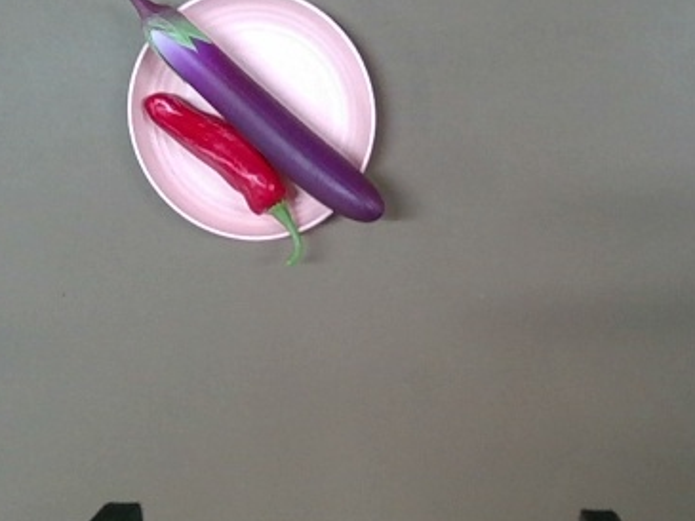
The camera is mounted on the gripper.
Using depth, how far is the pink plate at (317,48) from the chili pepper at (216,151)? No need to be exact.

Somewhere around 116 mm.

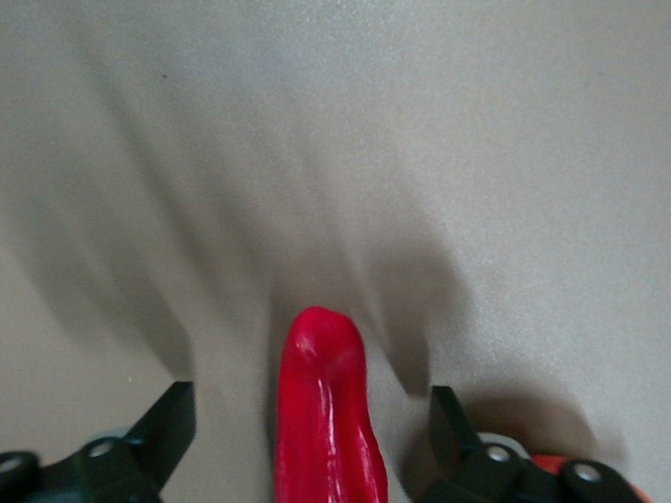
Using depth, how far is the spot at (174,91) from the chili at (326,420)? No need to be exact.

Somewhere around 121 mm.

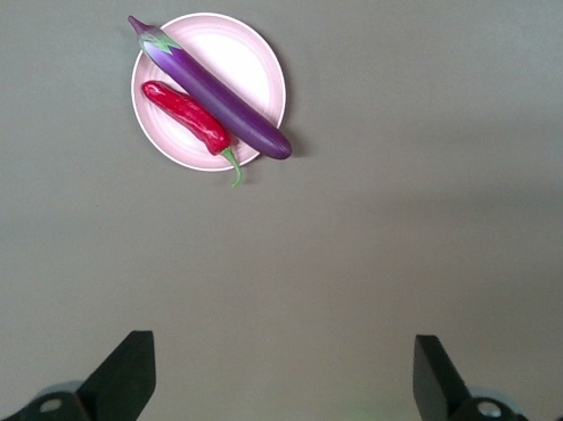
Using depth, how far is the spot at (32,361) from the spot at (109,376)? No need to be exact.

Somewhere around 726 mm.

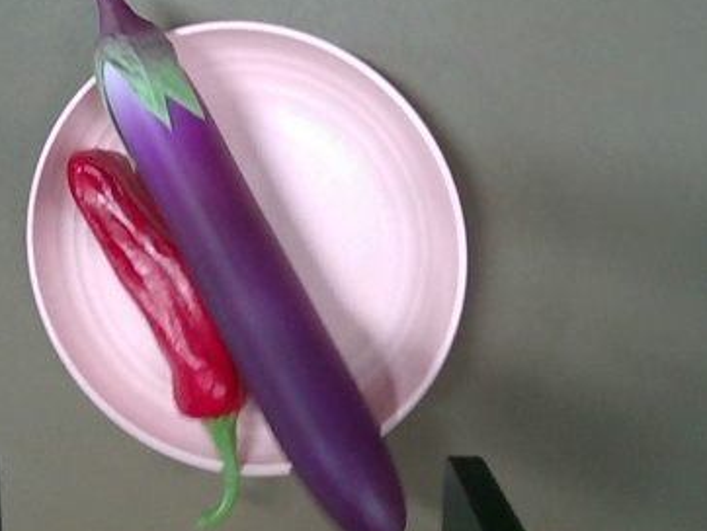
Using depth, how far is the spot at (424,526) from the eggplant at (243,264)? No need to be exact.

Somewhere around 160 mm.

